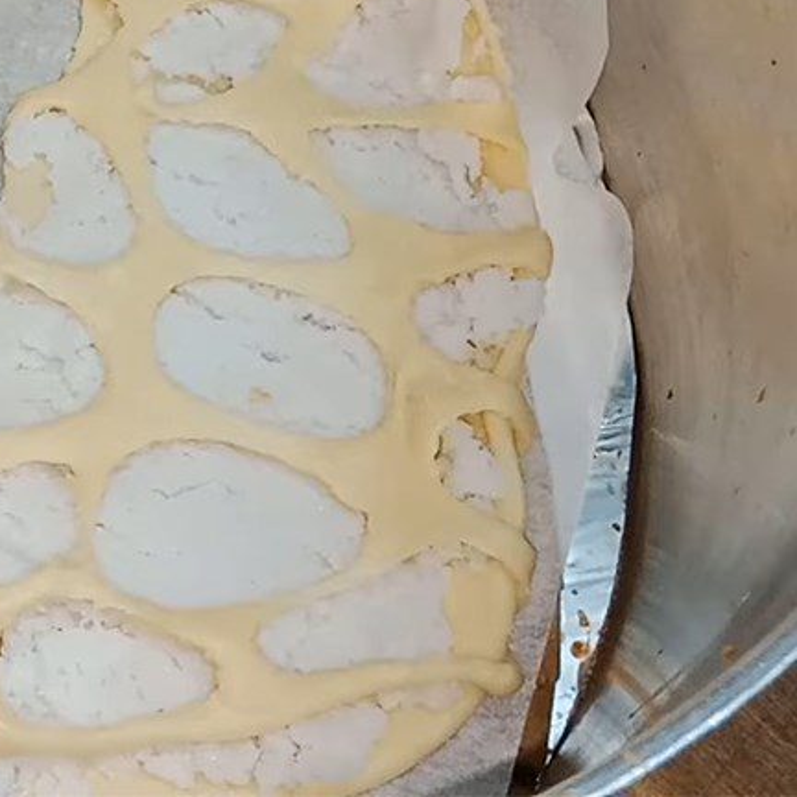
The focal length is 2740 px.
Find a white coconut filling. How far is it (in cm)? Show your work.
Position in the image: (218, 526)
Endpoints: (96, 523), (364, 532)
Size in pixels = √((364 - 96)² + (532 - 523)²) = 268 px
Real size ≈ 7.0 cm
Distance = focal length × real size / size in pixels = 2740 × 7.0 / 268 = 71.6 cm
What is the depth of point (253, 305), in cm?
74.1
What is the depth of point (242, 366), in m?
0.734
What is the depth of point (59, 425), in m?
0.721
